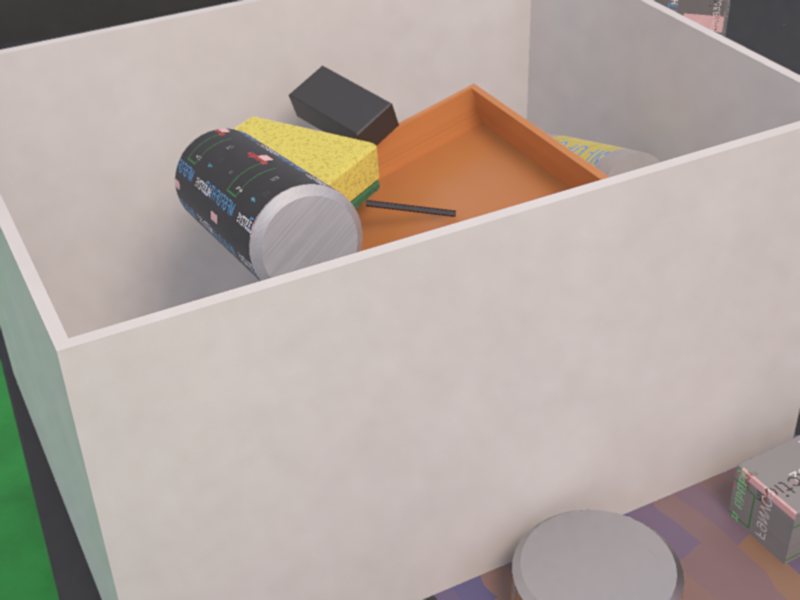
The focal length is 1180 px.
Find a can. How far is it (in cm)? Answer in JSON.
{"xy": [264, 205], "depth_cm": 50.6}
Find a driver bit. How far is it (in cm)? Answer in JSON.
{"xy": [410, 208], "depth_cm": 65.5}
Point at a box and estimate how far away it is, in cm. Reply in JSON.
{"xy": [343, 107], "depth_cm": 70.0}
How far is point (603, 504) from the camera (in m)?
0.647
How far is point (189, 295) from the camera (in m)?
0.809
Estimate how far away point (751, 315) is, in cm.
62.2
